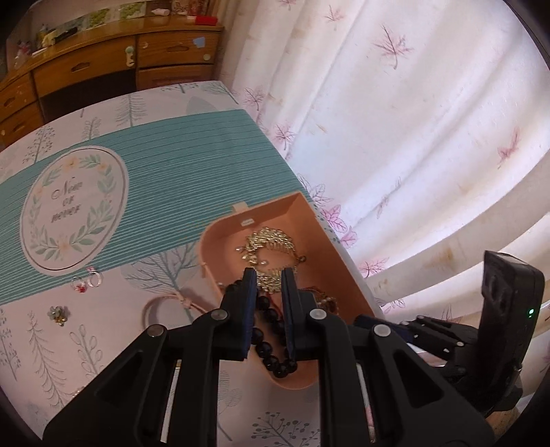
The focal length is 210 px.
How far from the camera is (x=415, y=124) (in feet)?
0.819

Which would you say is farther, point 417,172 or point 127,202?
point 417,172

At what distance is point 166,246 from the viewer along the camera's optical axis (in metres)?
0.212

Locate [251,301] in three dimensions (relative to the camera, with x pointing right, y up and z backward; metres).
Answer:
(-0.008, -0.039, -0.092)

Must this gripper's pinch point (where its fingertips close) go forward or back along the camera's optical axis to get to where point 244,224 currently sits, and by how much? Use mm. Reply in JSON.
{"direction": "forward", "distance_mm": 94}

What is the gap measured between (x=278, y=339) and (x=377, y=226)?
9.52 inches

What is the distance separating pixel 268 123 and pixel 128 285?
0.512m

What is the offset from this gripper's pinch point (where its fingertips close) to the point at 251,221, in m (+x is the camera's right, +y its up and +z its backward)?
(-0.020, 0.029, -0.097)

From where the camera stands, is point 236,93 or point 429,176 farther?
point 236,93

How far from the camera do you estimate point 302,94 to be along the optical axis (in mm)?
429

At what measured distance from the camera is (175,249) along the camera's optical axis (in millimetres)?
214

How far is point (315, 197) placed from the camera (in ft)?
1.579

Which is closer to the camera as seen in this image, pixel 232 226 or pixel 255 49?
pixel 232 226

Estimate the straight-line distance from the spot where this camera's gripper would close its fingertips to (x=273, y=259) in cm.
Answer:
11.0

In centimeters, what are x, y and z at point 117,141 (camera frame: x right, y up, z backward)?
(-24.3, 12.0, -25.6)

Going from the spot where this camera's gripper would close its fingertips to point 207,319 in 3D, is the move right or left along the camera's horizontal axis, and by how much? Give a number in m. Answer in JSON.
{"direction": "left", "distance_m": 0.024}

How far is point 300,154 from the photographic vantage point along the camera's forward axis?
17.24 inches

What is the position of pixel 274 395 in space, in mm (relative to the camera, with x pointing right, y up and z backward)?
(5, -188, -162)

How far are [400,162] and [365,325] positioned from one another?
0.269 metres

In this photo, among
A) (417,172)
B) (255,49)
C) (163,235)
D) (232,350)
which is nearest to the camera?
(232,350)

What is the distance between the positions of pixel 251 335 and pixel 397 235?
311 mm

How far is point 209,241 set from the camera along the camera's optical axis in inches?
7.80

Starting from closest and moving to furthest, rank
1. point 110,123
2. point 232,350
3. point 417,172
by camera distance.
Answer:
point 232,350 < point 417,172 < point 110,123

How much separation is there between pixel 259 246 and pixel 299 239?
0.059 meters

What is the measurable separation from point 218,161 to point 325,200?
27.5 centimetres

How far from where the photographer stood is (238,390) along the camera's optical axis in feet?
0.514

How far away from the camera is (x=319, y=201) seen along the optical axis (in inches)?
19.10
